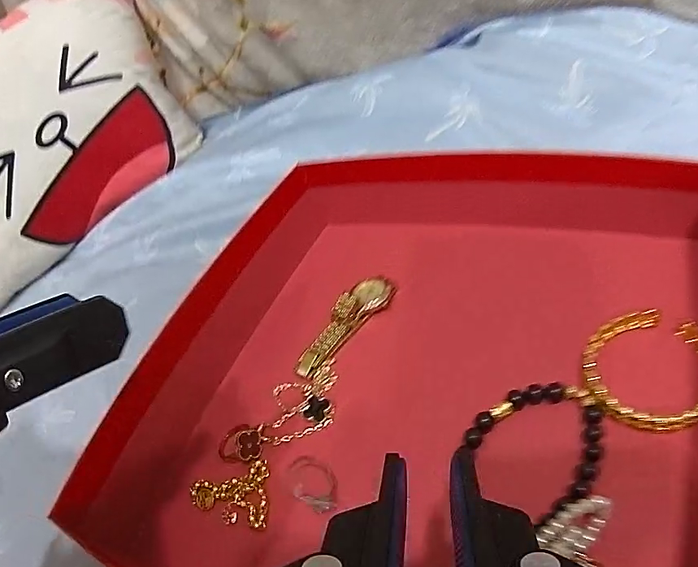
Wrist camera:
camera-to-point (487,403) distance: 194 mm
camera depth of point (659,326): 187 mm
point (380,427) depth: 203 mm
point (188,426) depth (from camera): 236 mm
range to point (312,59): 468 mm
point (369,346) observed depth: 240 mm
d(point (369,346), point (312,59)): 345 mm
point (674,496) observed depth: 135 mm
